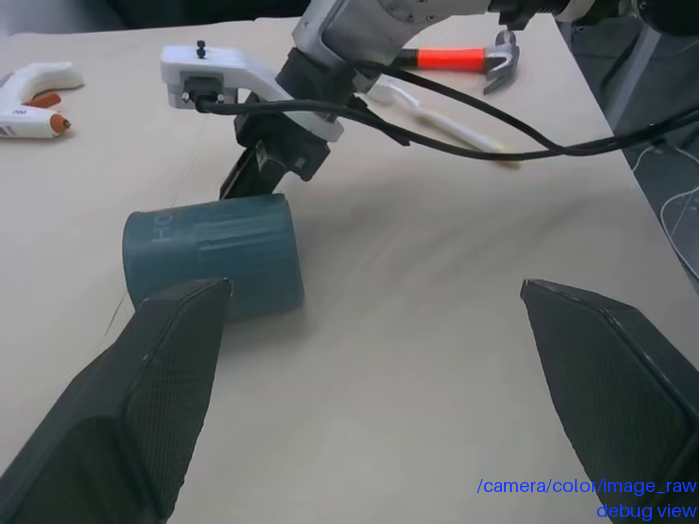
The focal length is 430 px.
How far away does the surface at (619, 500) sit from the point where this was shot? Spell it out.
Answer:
seven centimetres
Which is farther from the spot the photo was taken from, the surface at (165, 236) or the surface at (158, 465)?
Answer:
the surface at (165, 236)
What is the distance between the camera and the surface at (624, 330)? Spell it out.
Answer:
seven centimetres
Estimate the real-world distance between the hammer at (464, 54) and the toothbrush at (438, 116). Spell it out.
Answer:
eleven centimetres
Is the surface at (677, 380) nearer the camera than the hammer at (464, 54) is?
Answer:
yes
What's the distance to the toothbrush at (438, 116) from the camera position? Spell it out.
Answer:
forty-six centimetres
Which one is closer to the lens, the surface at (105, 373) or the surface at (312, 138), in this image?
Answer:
the surface at (105, 373)
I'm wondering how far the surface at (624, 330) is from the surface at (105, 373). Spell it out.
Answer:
eight centimetres
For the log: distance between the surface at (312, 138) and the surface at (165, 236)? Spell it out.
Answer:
twelve centimetres
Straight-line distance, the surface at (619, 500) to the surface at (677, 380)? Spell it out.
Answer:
two centimetres
